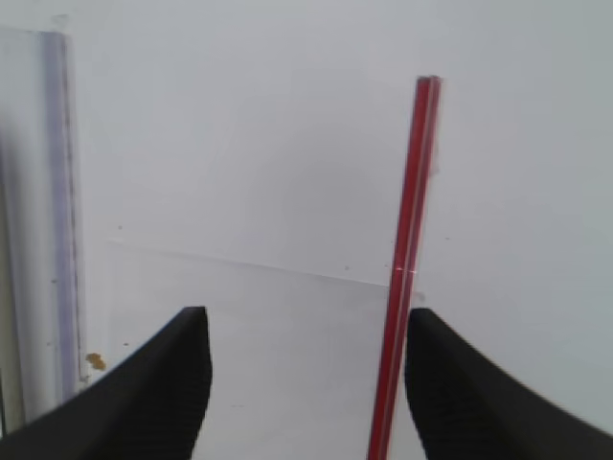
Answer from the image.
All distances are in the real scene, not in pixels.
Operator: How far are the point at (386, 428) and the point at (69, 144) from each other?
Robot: Roughly 21.1 cm.
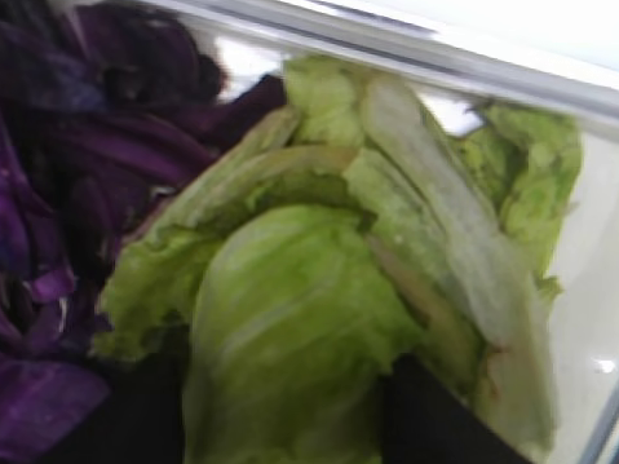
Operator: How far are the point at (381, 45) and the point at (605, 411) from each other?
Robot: Roughly 10.3 cm.
